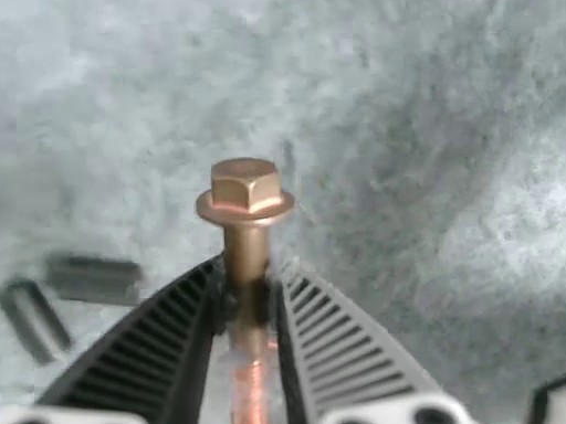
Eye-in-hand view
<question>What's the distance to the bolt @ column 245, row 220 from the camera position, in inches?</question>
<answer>4.3 in</answer>
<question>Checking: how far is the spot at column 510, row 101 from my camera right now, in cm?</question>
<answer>21.4 cm</answer>
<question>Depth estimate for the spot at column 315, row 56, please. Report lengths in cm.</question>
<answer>20.9 cm</answer>
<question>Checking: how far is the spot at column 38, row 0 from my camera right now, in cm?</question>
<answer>20.1 cm</answer>
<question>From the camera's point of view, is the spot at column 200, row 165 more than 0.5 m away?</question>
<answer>no</answer>
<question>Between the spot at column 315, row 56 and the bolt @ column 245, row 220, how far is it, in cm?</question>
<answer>12.2 cm</answer>
